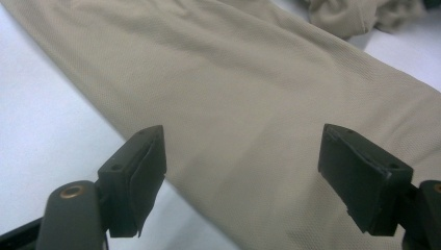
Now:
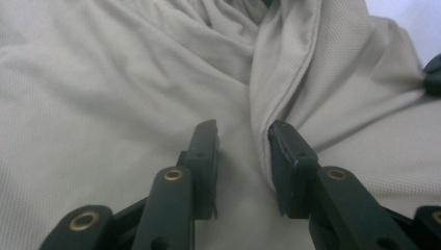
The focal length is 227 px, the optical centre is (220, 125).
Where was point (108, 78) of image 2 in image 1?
[144, 14]
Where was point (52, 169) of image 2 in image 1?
[114, 59]
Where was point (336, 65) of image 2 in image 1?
out of view
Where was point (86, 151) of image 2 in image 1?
[135, 50]
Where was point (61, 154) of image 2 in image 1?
[119, 52]
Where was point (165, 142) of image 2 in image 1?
[186, 44]
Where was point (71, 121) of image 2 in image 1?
[122, 36]
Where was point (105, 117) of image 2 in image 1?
[144, 33]
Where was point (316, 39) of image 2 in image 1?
out of view
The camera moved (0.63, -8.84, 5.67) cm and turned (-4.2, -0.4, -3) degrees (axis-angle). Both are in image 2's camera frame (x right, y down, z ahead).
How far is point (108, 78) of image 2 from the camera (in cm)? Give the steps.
Same point in image 1: (144, 14)
Lens distortion: small
Corrected for the turn = (144, 14) rotated by (4.2, 0.4, 3) degrees = (149, -11)
Parallax in y = -11 - 78 = -89 px
Pixels from centre = -11 - 125 = -136 px
Depth = (focal length * move down - pixels from centre * move ahead) / parallax = (227 * (-8.84) - (-136) * 5.67) / (-89) = (-2006.68 - (-771.12)) / (-89) = -1235.56 / (-89) = 13.9 cm
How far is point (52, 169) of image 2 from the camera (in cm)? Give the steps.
Same point in image 1: (114, 59)
Lens distortion: small
Corrected for the turn = (114, 59) rotated by (4.2, 0.4, 3) degrees = (117, 35)
Parallax in y = 35 - 169 = -134 px
Pixels from centre = 35 - 125 = -90 px
Depth = (focal length * move down - pixels from centre * move ahead) / parallax = (227 * (-8.84) - (-90) * 5.67) / (-134) = (-2006.68 - (-510.3)) / (-134) = -1496.38 / (-134) = 11.2 cm
